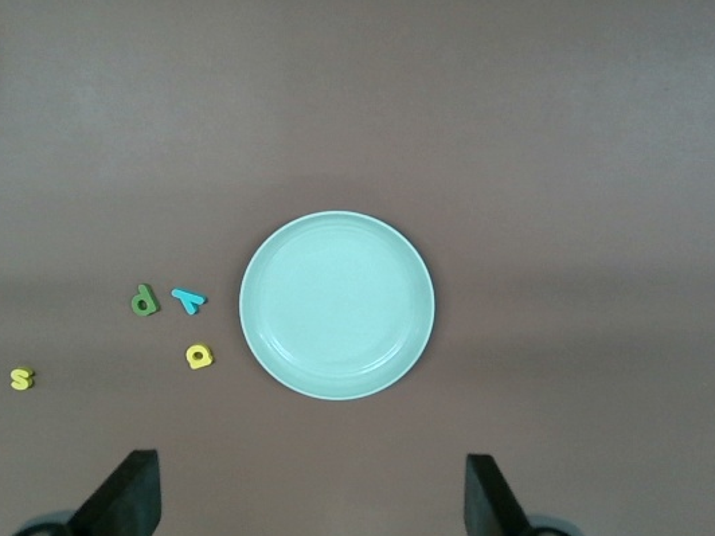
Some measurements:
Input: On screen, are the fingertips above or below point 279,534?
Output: above
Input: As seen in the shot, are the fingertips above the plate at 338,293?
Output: no
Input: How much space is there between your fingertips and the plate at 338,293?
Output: 38.6 cm
